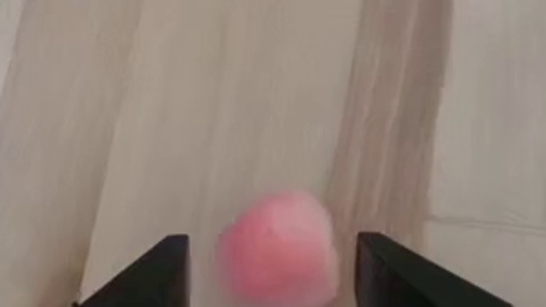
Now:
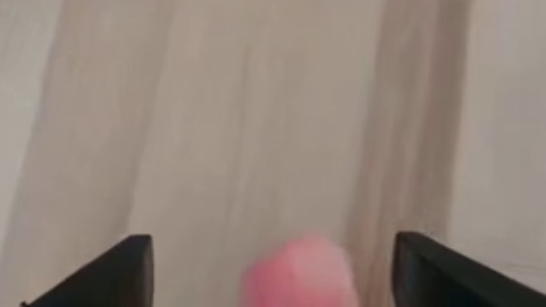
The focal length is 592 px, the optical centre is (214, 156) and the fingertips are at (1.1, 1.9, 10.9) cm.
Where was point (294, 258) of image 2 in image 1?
[273, 215]
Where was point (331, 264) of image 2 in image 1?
[311, 222]
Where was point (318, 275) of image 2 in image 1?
[297, 233]
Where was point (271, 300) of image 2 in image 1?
[249, 259]
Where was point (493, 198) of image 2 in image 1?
[476, 155]
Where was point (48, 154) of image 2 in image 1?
[20, 116]
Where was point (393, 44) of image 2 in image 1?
out of view
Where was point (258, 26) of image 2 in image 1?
out of view
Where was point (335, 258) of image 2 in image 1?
[314, 215]
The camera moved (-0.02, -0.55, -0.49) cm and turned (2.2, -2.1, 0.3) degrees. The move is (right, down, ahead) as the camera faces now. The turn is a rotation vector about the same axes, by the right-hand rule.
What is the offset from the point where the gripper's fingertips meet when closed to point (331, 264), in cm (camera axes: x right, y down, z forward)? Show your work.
Same point in image 1: (311, 222)
Lens distortion: small
With the camera's turn undone = (311, 222) rotated by (-2.2, 2.1, -0.3) degrees = (334, 245)
Shift in y = 245 - 264 = -19 px
Pixels from centre = 245 - 156 = 89 px
Depth = (focal length * move down - pixels from centre * move ahead) / shift = (592 * (-0.55) - 89 * (-0.49)) / (-19) = (-325.6 - (-43.61)) / (-19) = -281.99 / (-19) = 14.8 cm
Right of the camera = (x - centre x) * depth / focal length = (331 - 214) * 14.8 / 592 = 2.9 cm
Down from the camera = (y - centre y) * depth / focal length = (264 - 156) * 14.8 / 592 = 2.7 cm
From the fingertips = (right, down, depth) - fingertips = (2.9, 2.7, 14.8) - (1.1, 1.9, 10.9) = (1.8, 0.8, 3.9) cm
If I closed now, would that point be between the fingertips? no
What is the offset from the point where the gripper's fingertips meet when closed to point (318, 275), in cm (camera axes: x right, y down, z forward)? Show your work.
Same point in image 1: (297, 233)
Lens distortion: small
With the camera's turn undone = (297, 233) rotated by (-2.2, 2.1, -0.3) degrees = (320, 256)
Shift in y = 256 - 275 = -19 px
Pixels from centre = 256 - 156 = 100 px
Depth = (focal length * move down - pixels from centre * move ahead) / shift = (592 * (-0.55) - 100 * (-0.49)) / (-19) = (-325.6 - (-49)) / (-19) = -276.6 / (-19) = 14.6 cm
Right of the camera = (x - centre x) * depth / focal length = (318 - 214) * 14.6 / 592 = 2.6 cm
Down from the camera = (y - centre y) * depth / focal length = (275 - 156) * 14.6 / 592 = 2.9 cm
From the fingertips = (right, down, depth) - fingertips = (2.6, 2.9, 14.6) - (1.1, 1.9, 10.9) = (1.5, 1.0, 3.7) cm
If I closed now, would that point be between the fingertips? no
